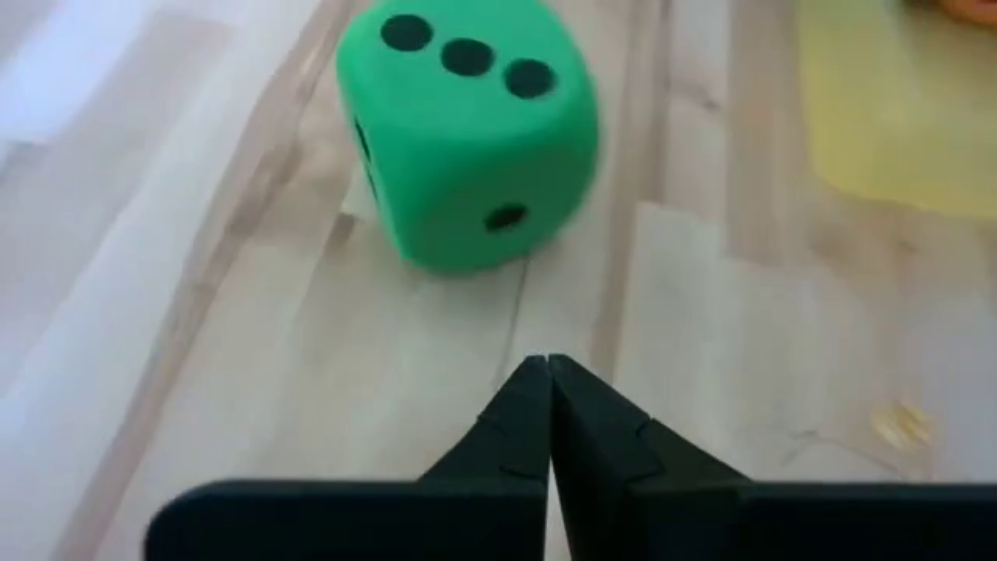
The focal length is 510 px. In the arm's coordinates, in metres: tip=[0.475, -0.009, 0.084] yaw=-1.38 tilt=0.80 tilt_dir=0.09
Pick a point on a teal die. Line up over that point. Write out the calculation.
Teal die: at (469, 92)
Going straight down, the gripper lands at: (506, 439)
Gap right in the image ≈ -0.019 m
Gap up in the image ≈ 0.090 m
Image right, in the arm's axes = (cos(yaw), sin(yaw)) = (cos(-1.38), sin(-1.38)) = (0.190, -0.982)
Image up, in the arm's axes = (-sin(yaw), cos(yaw)) = (0.982, 0.190)
Move = gap right · image right + gap up · image up = -0.019 · (0.190, -0.982) + 0.090 · (0.982, 0.190) = (0.085, 0.036) m
Target = tip + move = (0.475, -0.009) + (0.085, 0.036) = (0.560, 0.027) m
Length of the move = √(0.085² + 0.036²) = 0.092 m
Lined up before moving (within 0.02 m)? 0.092 ≥ 0.02, so no
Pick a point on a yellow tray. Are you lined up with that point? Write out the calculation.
Yellow tray: at (898, 63)
Going straight down, the gripper lands at: (506, 439)
Gap right in the image ≈ 0.237 m
Gap up in the image ≈ 0.221 m
Image right, in the arm's axes = (cos(yaw), sin(yaw)) = (cos(-1.38), sin(-1.38)) = (0.190, -0.982)
Image up, in the arm's axes = (-sin(yaw), cos(yaw)) = (0.982, 0.190)
Move = gap right · image right + gap up · image up = 0.237 · (0.190, -0.982) + 0.221 · (0.982, 0.190) = (0.262, -0.191) m
Target = tip + move = (0.475, -0.009) + (0.262, -0.191) = (0.737, -0.200) m
Length of the move = √(0.262² + (-0.191)²) = 0.324 m
Lined up (within 0.02 m)? 0.324 ≥ 0.02, so no
